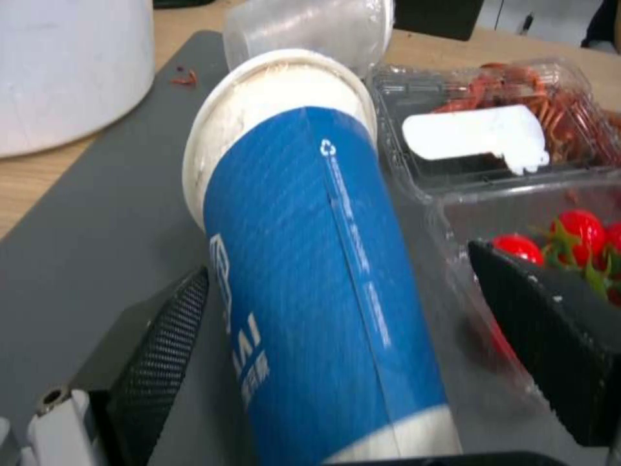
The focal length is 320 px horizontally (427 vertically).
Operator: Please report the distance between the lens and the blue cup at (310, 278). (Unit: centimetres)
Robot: 8.8 cm
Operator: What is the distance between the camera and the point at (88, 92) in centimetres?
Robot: 21.3 cm
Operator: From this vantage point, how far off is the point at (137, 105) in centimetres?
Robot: 27.0 cm
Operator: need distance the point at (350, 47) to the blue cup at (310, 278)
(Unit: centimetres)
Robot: 25.7 cm
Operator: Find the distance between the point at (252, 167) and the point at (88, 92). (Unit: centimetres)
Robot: 18.1 cm
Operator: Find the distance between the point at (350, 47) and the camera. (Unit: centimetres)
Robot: 29.7 cm
